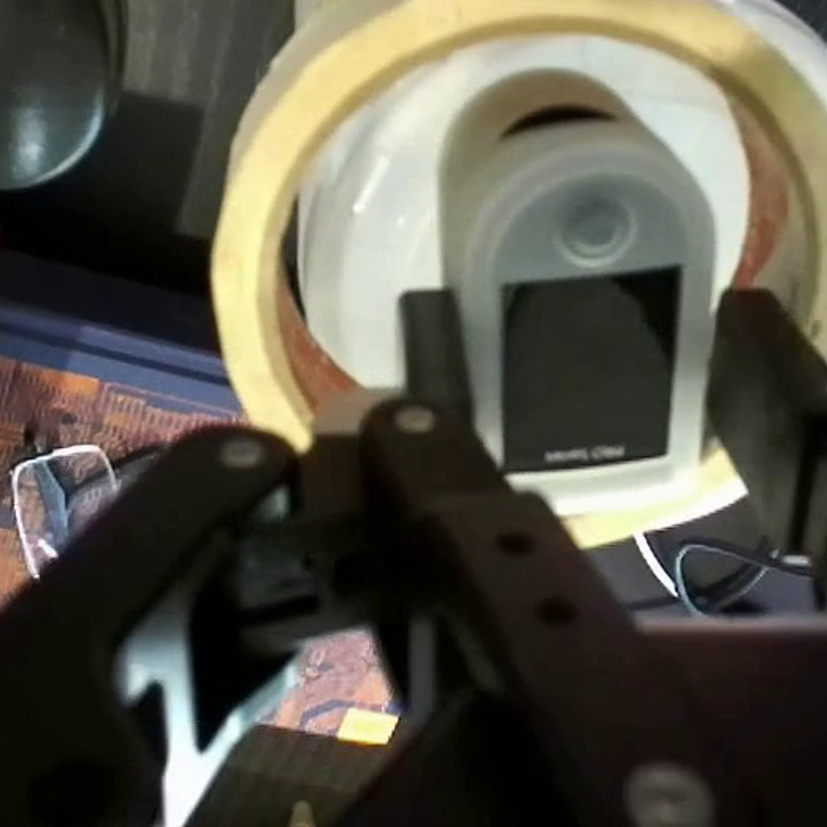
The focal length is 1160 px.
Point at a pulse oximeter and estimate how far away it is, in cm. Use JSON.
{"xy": [580, 320], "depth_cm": 16.1}
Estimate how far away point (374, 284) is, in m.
0.185
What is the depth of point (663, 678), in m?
0.080
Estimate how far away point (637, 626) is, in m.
0.090
